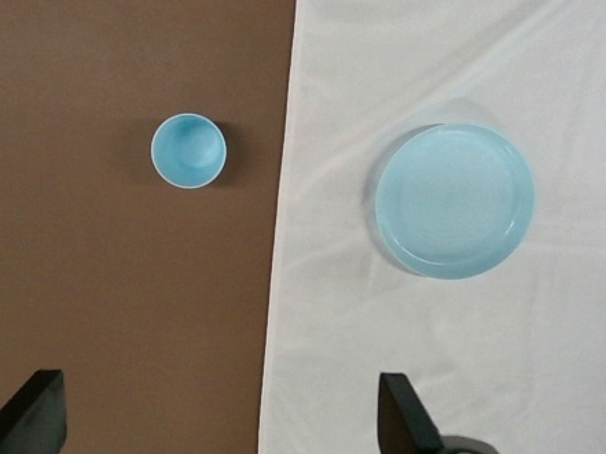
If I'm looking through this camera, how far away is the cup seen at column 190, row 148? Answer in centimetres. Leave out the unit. 60.8
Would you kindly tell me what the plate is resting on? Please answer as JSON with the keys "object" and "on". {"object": "plate", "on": "white cloth"}
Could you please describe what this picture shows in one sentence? Seen from above, a small blue cup stands on a brown surface to the left and a light blue plate lies on a white cloth to the right, with dark gripper fingers at the bottom edge.
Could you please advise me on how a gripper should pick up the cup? Gently grip it by the rim.
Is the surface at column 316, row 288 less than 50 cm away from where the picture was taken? no
